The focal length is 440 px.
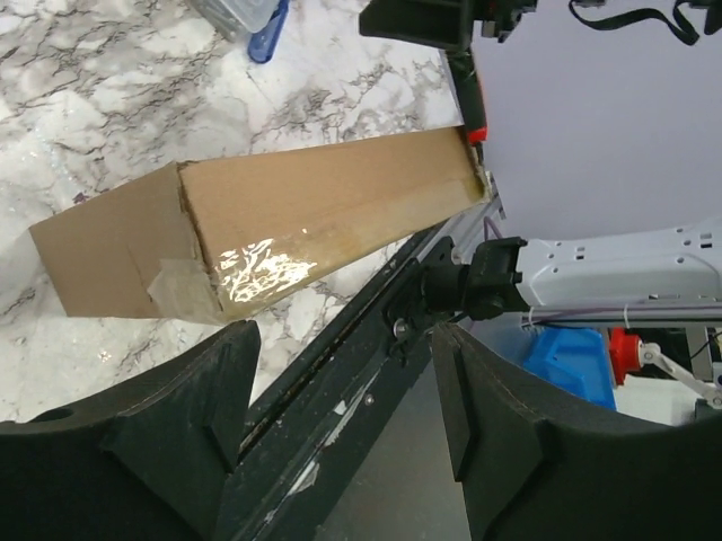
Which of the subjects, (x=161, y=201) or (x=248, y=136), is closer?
(x=161, y=201)

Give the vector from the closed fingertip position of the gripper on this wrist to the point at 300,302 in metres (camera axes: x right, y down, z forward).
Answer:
(-0.057, 0.008, 0.291)

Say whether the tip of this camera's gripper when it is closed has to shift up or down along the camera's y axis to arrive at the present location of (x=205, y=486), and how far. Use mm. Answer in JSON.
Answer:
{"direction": "down", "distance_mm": 29}

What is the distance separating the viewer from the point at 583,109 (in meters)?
0.663

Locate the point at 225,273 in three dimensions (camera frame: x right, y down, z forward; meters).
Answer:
(-0.054, -0.001, 0.170)

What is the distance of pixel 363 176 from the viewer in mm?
235

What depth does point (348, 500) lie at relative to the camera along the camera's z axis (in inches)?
18.46

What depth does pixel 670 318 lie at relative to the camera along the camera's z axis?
2.189 ft

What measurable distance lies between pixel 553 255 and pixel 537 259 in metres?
0.017

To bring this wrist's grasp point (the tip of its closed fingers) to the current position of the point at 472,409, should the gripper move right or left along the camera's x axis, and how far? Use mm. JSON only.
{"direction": "right", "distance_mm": 31}

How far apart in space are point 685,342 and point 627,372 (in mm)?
191

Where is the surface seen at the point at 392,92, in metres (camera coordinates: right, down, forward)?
(0.036, -0.244, 0.587)

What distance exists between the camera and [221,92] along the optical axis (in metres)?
0.384

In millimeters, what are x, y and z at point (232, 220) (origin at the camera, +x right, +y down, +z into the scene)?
(-52, -22, 174)

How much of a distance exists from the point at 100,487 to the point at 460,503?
2.246ft

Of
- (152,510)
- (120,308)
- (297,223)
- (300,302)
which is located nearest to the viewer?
(152,510)

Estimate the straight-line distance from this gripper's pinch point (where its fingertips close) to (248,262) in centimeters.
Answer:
5.5

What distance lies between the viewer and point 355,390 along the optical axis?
0.494m

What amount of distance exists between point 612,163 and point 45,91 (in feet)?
2.355

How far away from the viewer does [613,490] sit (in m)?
0.050

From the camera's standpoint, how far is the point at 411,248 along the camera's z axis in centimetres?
60.1

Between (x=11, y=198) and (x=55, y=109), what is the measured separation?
6.7 centimetres

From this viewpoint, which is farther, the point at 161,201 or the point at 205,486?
the point at 161,201

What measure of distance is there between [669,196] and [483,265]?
0.371m

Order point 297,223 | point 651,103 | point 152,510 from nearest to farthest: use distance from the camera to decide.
point 152,510, point 297,223, point 651,103

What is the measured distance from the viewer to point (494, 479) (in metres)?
0.083

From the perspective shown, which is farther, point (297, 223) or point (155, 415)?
point (297, 223)
